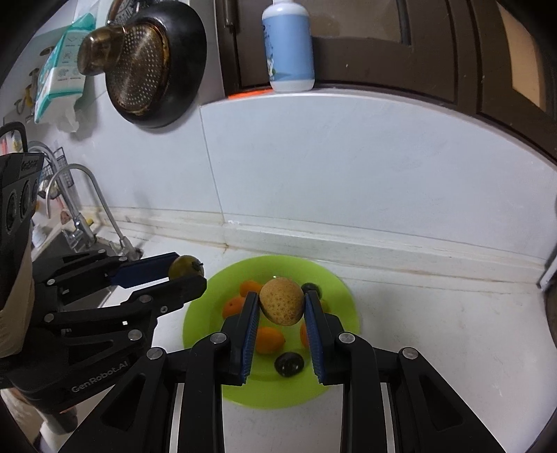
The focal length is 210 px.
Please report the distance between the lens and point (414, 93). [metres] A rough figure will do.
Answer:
I'd say 0.21 m.
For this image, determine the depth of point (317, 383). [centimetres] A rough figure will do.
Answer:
That's 18 cm.
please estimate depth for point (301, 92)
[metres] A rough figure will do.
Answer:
Close to 0.21 m.
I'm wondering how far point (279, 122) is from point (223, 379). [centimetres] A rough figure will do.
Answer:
Straight line: 26 cm.
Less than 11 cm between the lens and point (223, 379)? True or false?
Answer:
True
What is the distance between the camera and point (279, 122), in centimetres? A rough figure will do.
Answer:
About 24 cm from the camera.
